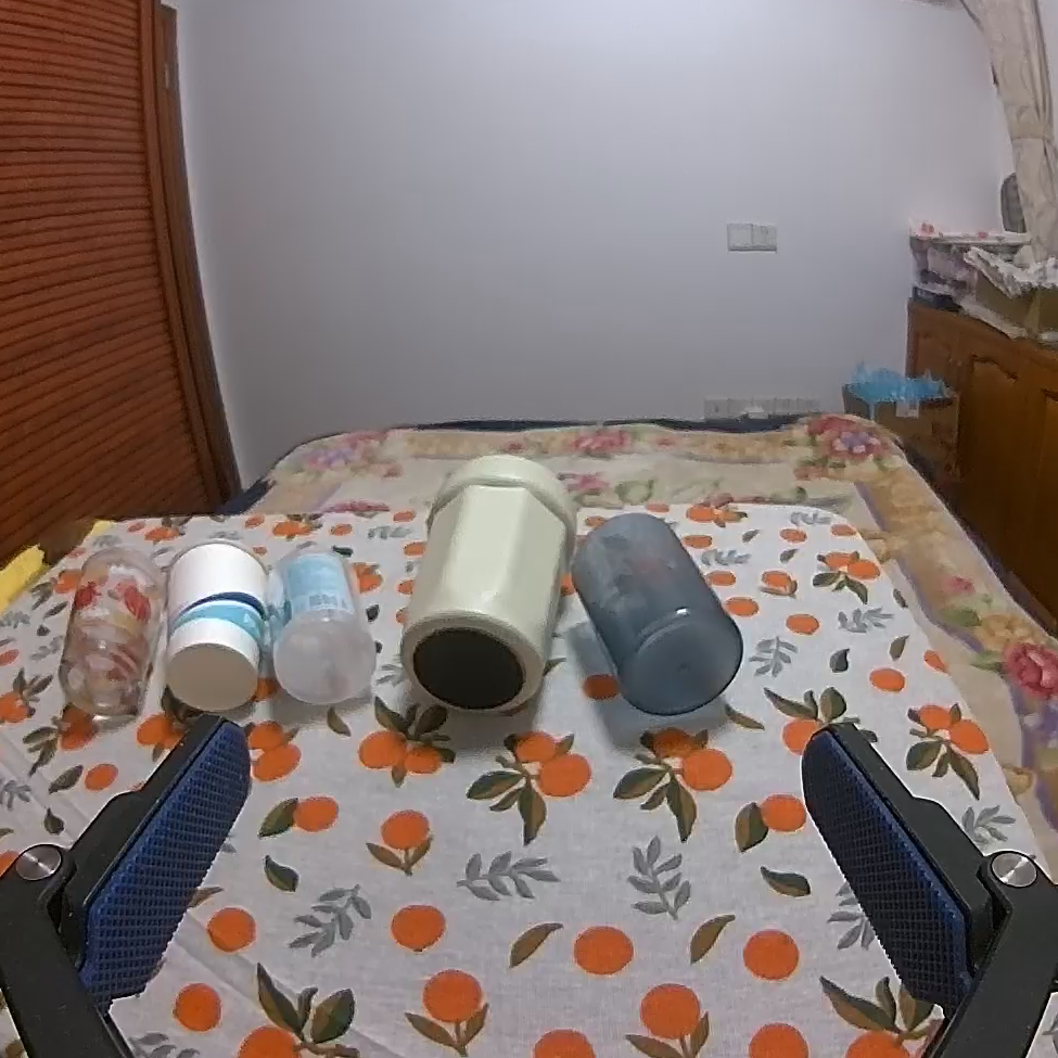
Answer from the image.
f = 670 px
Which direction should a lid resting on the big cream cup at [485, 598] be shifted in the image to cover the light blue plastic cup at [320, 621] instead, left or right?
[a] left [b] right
a
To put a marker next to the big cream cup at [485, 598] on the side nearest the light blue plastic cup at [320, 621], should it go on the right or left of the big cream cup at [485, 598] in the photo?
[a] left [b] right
a
